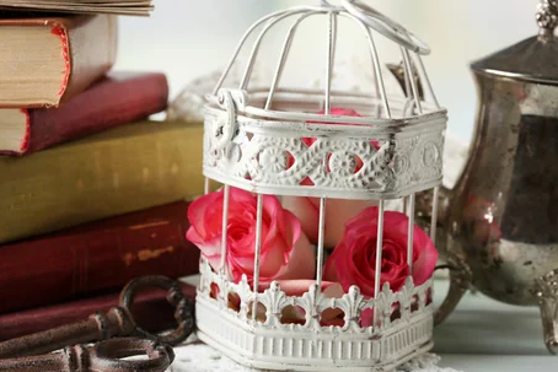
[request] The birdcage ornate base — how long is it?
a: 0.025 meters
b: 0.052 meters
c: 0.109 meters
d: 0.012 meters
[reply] c: 0.109 meters
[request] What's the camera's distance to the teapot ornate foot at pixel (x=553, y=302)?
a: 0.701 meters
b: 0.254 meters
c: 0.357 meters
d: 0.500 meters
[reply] a: 0.701 meters
